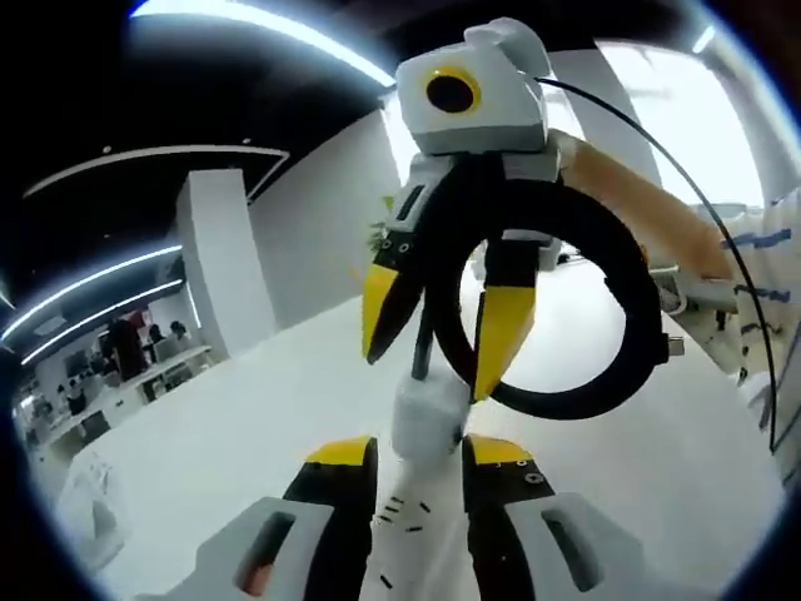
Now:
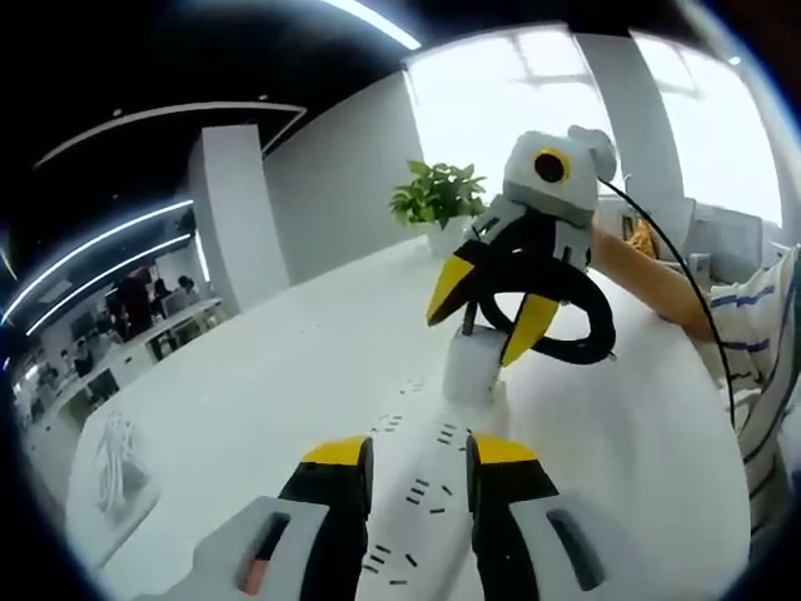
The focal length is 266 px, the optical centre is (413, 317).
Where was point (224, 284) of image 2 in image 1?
[213, 331]
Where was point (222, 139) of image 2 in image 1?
[208, 183]
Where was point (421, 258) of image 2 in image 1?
hidden
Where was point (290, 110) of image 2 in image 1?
[274, 155]
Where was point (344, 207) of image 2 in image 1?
[330, 252]
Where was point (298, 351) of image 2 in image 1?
[267, 398]
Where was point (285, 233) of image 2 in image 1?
[273, 280]
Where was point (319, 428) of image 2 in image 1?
[273, 481]
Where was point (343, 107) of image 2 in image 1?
[324, 150]
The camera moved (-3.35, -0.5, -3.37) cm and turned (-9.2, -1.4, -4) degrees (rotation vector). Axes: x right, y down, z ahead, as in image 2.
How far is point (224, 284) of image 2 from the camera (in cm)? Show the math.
In image 1: (213, 331)
Lens distortion: too large to triangulate
Estimated depth ~ 214.4 cm
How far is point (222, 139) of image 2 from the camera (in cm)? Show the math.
In image 1: (208, 183)
Lens distortion: too large to triangulate
Estimated depth ~ 169.8 cm
